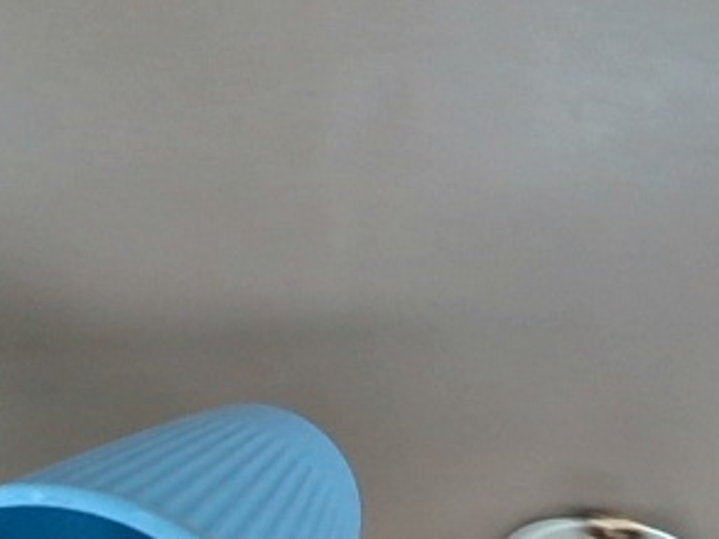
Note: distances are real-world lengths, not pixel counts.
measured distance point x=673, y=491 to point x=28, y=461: 43.9 cm
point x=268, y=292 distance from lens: 62.4 cm
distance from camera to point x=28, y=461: 65.3 cm
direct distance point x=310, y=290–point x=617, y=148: 21.3 cm
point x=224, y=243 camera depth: 62.3 cm
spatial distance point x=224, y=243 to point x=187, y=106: 9.0 cm
